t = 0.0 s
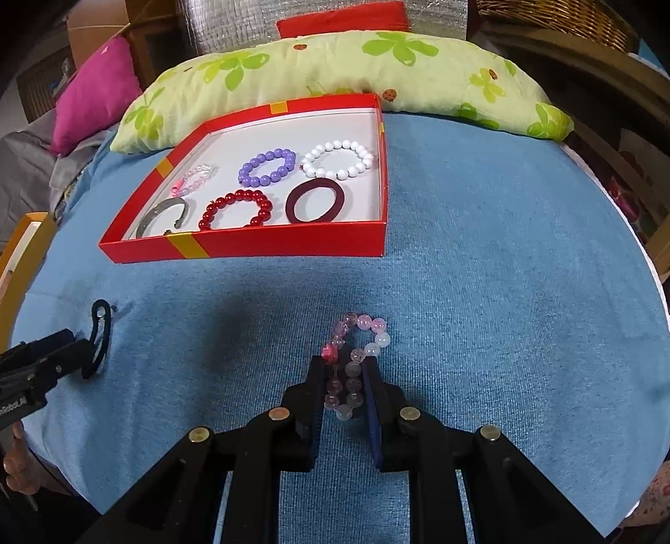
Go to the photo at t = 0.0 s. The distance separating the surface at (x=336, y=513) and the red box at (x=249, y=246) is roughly 0.164 meters.
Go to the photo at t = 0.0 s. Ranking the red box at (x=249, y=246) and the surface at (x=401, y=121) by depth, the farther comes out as the surface at (x=401, y=121).
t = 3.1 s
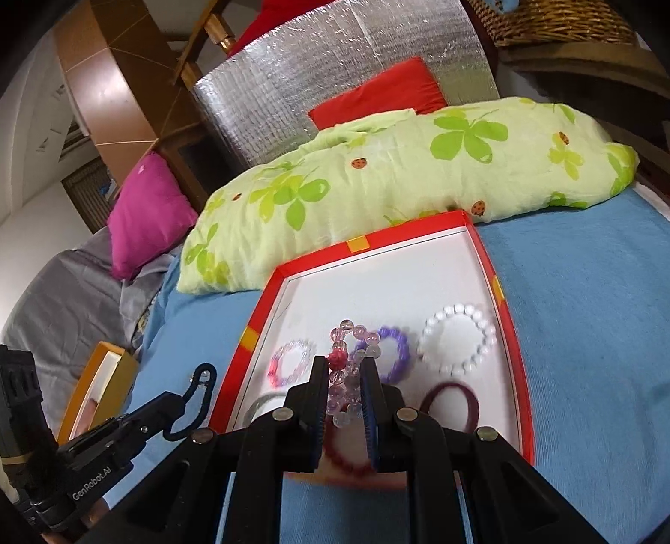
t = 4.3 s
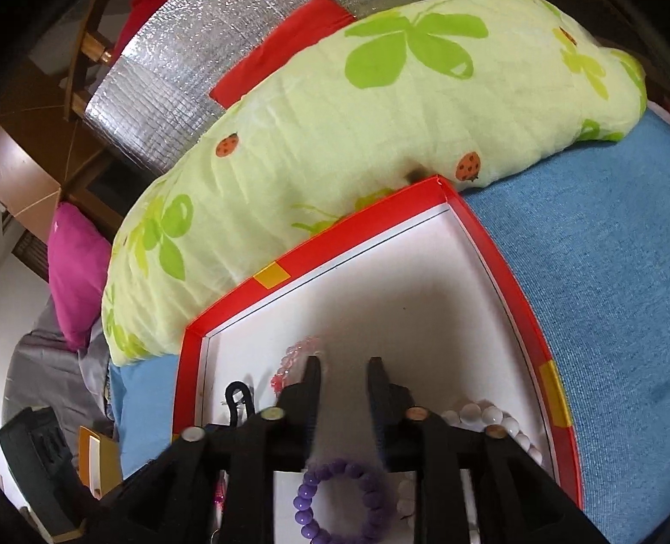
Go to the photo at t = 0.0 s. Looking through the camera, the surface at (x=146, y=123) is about 0.316 meters away.
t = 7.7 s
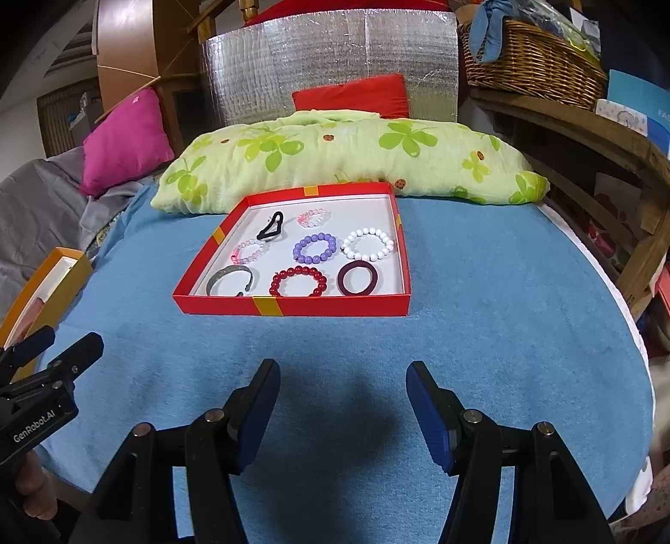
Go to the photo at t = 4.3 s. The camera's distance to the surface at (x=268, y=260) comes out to 0.187 meters.
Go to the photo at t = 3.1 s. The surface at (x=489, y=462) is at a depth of 0.047 meters.
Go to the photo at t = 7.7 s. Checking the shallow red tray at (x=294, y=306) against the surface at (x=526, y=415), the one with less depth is the surface at (x=526, y=415).
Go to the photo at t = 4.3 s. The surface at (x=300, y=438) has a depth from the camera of 0.068 meters.
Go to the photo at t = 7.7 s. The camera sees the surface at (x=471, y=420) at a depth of 0.067 meters.
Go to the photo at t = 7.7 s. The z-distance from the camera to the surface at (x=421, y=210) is 0.412 meters.
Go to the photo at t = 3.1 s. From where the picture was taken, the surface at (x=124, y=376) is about 0.414 meters away.
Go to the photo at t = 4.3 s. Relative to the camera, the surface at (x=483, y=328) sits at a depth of 0.108 meters.
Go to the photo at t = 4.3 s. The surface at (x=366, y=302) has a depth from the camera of 0.155 meters.
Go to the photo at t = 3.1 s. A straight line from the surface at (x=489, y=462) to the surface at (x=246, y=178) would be 0.570 meters long.
